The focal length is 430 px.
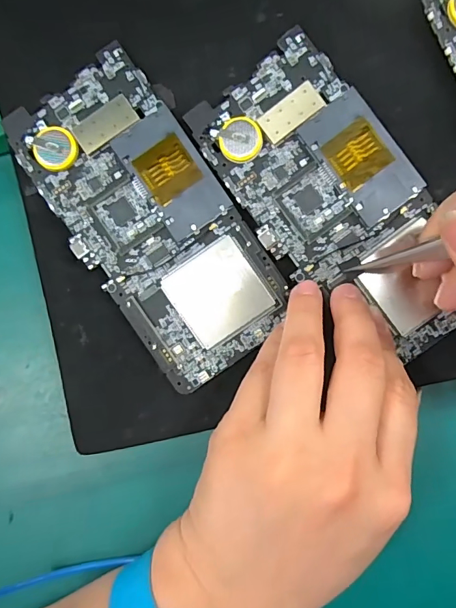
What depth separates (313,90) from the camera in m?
0.200

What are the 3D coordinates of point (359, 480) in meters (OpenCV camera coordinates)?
(0.044, 0.059, 0.140)

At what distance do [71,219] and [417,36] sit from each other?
0.184m

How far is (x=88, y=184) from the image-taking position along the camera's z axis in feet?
0.688

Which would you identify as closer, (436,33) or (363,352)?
(363,352)

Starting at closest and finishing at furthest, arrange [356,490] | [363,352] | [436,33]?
[356,490] < [363,352] < [436,33]

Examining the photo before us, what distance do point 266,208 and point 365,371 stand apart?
9.3 cm

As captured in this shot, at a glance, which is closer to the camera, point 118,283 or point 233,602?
point 233,602

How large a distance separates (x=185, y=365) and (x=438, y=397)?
129 mm

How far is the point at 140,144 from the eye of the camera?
20.5 cm

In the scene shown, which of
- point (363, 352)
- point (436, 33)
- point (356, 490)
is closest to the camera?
point (356, 490)

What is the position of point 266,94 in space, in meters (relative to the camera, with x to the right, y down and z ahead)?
(0.018, -0.098, 0.205)

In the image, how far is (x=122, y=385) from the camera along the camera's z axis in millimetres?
213

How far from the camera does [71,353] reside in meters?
0.217

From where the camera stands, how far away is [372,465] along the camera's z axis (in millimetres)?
146

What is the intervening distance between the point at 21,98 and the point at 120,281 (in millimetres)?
98

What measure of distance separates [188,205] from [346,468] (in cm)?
13.3

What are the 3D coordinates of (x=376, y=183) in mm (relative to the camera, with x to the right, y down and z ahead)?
(68, -55, 197)

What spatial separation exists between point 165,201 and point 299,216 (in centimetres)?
6.3

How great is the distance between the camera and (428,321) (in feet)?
0.653

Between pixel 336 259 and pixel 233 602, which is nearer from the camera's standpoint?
pixel 233 602

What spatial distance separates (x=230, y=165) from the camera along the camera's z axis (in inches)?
8.23

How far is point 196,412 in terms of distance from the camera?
0.209 meters
